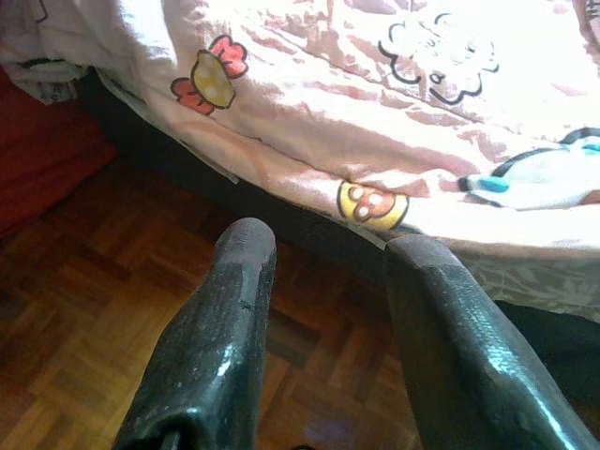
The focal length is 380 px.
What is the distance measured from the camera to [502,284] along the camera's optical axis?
0.478 m

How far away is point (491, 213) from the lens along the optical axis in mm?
382

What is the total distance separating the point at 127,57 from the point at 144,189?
0.430 m

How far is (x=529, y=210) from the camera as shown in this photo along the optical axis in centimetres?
38.2

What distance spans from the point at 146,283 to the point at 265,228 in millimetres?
767

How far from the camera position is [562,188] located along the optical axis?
37.5 cm

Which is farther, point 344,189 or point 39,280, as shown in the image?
point 39,280

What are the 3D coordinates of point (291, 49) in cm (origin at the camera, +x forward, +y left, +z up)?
(40.0, 1.0, 18.6)

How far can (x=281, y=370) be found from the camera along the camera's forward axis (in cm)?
72.1

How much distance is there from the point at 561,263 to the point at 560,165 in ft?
0.391

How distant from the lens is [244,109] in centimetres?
43.7

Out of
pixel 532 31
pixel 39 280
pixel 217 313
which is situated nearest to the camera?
pixel 217 313

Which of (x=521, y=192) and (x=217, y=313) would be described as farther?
(x=521, y=192)

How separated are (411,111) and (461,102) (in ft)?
0.169

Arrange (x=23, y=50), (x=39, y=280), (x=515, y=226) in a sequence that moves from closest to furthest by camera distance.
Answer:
1. (x=515, y=226)
2. (x=23, y=50)
3. (x=39, y=280)

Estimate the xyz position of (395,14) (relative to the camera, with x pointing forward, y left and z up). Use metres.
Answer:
(0.426, -0.108, 0.239)

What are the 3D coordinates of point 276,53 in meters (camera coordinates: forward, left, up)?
(0.407, 0.026, 0.184)

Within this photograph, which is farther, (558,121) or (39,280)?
(39,280)

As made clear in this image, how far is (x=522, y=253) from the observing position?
38.5 cm

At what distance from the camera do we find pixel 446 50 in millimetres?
411

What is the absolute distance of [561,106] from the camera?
0.393 m

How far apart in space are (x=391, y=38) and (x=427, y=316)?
41.5cm

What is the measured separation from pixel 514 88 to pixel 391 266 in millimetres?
398
